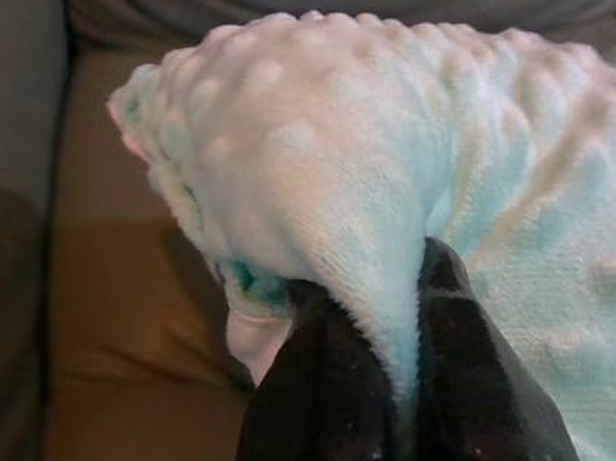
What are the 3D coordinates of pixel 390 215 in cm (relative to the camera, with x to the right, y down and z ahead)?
(1.2, -0.2, 7.9)

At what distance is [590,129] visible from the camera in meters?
0.123

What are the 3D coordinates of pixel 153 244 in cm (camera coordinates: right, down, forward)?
(-9.1, 0.8, 34.1)

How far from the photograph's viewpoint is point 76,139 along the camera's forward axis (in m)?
0.388

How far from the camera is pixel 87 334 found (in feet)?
1.019

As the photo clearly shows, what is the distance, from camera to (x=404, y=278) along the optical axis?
0.239 ft

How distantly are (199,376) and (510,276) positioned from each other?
225 mm

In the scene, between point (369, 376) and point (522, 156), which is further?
point (522, 156)

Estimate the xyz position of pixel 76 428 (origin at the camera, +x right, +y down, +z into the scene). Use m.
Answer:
(-0.113, 0.097, 0.282)

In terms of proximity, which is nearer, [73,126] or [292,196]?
[292,196]

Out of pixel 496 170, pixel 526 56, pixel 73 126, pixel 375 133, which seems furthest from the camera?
pixel 73 126

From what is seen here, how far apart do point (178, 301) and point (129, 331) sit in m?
0.030

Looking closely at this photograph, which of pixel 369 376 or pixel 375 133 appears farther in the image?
pixel 375 133

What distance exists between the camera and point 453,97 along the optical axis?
4.80 inches

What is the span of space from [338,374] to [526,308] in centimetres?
5.4

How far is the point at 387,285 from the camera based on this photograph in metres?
0.070

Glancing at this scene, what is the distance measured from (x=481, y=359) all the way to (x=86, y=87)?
1.364 feet

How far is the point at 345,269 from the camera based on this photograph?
69 mm

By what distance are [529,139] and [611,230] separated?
0.027 meters

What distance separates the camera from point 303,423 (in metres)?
0.061

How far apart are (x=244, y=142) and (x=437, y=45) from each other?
0.213 ft

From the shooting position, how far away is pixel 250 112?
0.338 ft

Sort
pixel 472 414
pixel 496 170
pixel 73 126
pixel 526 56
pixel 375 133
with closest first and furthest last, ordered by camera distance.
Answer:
pixel 472 414, pixel 375 133, pixel 496 170, pixel 526 56, pixel 73 126
